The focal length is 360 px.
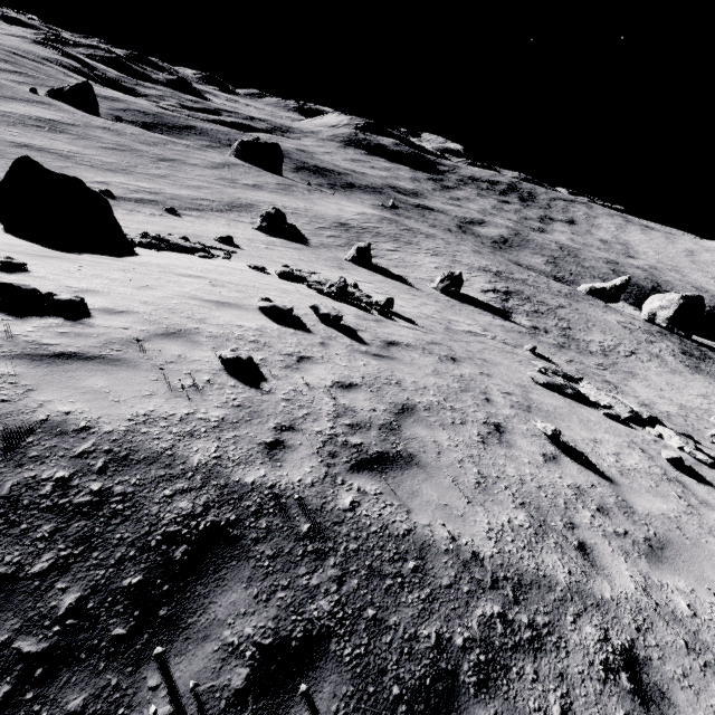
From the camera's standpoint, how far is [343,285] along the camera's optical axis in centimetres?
1440

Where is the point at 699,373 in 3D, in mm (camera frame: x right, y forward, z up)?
(31189, 32562, -1475)

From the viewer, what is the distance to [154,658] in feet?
7.86

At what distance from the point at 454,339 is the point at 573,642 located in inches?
489

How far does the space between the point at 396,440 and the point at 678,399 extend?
88.4ft

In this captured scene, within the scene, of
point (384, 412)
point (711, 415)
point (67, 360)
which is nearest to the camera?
point (67, 360)

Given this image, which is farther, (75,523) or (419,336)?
(419,336)

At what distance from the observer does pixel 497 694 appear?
289 cm

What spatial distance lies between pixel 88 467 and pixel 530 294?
4602cm

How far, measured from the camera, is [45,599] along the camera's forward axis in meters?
2.43

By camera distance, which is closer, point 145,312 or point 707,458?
point 145,312

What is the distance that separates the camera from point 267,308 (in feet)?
28.2

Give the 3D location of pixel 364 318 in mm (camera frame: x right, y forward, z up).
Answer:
(252, 12406, 1338)

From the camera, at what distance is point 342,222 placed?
5062cm

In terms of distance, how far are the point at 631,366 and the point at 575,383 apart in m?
17.0

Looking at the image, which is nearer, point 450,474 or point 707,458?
point 450,474

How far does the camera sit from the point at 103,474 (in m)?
3.17

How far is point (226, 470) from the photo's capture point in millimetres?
3580

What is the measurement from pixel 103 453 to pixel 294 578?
2085 mm

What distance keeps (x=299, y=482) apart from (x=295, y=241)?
117 ft

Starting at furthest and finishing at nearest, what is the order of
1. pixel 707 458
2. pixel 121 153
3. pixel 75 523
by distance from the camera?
pixel 121 153
pixel 707 458
pixel 75 523

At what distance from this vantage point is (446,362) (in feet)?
34.0

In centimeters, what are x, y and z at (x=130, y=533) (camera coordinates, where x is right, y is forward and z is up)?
(-184, 289, -142)
